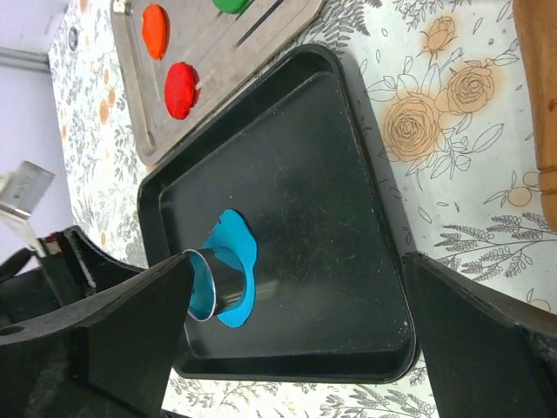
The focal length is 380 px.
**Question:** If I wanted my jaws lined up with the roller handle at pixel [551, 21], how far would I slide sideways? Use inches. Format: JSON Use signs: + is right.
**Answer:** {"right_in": 4.6}

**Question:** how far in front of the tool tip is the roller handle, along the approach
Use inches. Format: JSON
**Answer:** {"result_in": 3.7}

